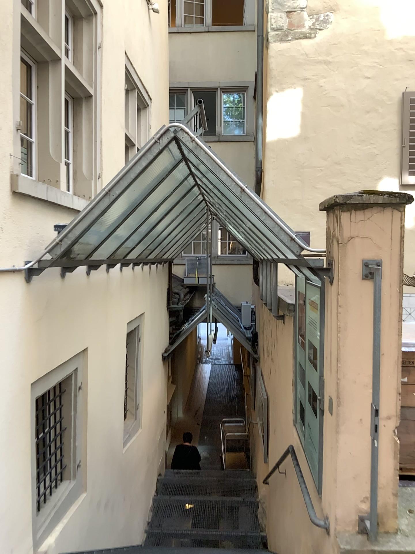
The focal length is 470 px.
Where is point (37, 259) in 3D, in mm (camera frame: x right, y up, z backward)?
(-1061, 97, -2875)

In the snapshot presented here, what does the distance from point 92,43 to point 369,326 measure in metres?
4.00

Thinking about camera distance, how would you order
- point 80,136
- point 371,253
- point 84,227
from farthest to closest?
point 80,136 → point 84,227 → point 371,253

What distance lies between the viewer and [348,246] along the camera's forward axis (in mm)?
2412

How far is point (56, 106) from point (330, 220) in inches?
97.0

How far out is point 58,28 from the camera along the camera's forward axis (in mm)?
3695

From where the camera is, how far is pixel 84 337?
4.06 meters

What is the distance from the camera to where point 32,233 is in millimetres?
2959

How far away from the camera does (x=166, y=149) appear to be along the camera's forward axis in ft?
9.96

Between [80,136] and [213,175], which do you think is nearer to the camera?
[213,175]

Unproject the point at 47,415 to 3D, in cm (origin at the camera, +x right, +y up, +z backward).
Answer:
(-128, -112, -370)

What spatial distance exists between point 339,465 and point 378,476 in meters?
0.20

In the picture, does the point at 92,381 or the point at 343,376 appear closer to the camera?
the point at 343,376

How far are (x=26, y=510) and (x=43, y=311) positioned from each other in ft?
4.07

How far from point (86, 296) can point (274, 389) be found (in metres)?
2.23

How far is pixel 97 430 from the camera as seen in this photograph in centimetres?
472

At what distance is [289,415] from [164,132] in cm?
280

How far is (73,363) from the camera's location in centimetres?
369

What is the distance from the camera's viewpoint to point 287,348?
451 centimetres

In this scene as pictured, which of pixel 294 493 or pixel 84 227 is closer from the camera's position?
pixel 84 227

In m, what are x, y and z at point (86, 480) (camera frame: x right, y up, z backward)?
(-1.13, -1.90, -4.31)

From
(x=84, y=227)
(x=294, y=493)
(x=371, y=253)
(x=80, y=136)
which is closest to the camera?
(x=371, y=253)

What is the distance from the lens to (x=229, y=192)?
2.95 metres
